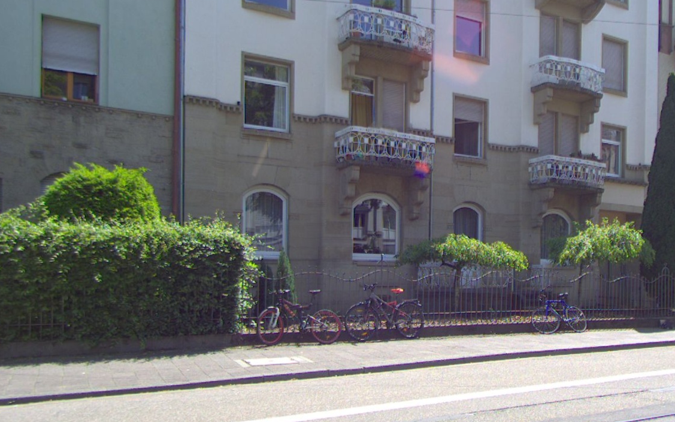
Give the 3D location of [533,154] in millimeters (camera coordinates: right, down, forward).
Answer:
(7105, -1972, 21040)

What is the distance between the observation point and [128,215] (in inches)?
437

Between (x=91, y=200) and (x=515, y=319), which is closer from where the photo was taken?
(x=91, y=200)

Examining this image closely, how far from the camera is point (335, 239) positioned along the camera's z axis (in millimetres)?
17957

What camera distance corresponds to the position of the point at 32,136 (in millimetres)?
15172

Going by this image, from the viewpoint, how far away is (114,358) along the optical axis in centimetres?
892

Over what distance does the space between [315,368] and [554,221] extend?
1709 cm

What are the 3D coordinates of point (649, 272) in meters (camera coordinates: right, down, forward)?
(9.58, 1.79, 17.28)

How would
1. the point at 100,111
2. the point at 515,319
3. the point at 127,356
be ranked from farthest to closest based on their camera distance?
the point at 100,111, the point at 515,319, the point at 127,356

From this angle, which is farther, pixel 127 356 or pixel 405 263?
pixel 405 263

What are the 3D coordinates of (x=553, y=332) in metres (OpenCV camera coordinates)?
(4.79, 2.57, 12.51)

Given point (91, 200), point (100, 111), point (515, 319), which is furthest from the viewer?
point (100, 111)

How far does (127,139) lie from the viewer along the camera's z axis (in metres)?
16.1

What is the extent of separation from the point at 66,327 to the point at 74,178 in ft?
8.91

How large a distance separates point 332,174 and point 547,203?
9085 millimetres

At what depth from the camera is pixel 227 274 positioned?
10.9 metres

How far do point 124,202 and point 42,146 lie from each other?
17.6 feet

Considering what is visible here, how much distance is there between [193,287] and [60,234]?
88.0 inches

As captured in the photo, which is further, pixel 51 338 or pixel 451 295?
pixel 451 295

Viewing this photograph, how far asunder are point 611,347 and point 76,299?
9.64 meters

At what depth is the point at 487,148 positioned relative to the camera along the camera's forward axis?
21227 mm

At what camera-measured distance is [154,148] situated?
16313 mm

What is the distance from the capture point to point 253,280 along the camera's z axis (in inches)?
673
